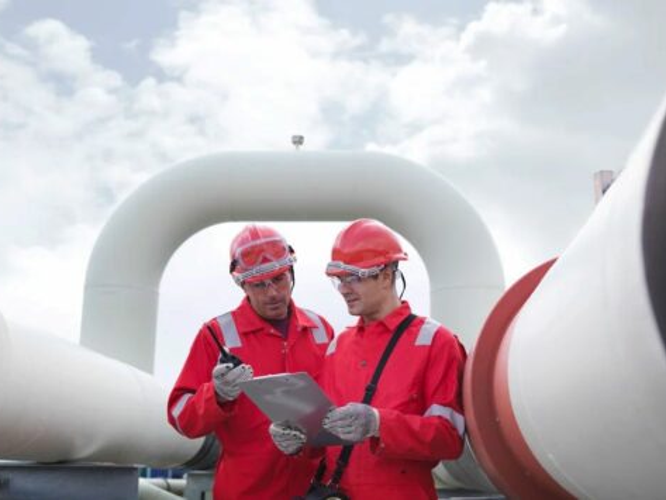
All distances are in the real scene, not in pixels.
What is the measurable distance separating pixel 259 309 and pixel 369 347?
516 mm

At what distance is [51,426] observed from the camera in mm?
2590

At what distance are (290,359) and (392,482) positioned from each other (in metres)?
0.62

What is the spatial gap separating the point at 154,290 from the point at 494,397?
3.65m

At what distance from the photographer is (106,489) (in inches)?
122

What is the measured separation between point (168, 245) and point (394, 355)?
129 inches

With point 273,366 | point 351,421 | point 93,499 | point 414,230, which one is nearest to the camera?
point 351,421

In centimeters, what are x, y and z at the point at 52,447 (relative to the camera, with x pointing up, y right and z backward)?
(-61, -87, -272)

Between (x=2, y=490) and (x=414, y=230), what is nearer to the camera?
(x=2, y=490)

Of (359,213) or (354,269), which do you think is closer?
(354,269)

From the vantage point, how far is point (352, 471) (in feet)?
6.75

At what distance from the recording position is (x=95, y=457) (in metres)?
3.08

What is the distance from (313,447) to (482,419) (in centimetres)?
62

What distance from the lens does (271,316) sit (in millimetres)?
2562

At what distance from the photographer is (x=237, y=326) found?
2541mm

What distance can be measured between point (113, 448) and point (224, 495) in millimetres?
892

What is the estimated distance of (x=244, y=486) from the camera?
94.3 inches

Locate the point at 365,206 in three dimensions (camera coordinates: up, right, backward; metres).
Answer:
(0.26, 0.19, -5.10)

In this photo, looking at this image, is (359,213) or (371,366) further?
(359,213)

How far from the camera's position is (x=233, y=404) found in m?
2.31

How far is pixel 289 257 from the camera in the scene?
256 centimetres

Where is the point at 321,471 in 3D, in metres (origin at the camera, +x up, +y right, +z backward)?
(-0.55, -0.03, -2.16)

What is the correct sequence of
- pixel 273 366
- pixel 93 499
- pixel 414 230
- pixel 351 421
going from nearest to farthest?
pixel 351 421 → pixel 273 366 → pixel 93 499 → pixel 414 230
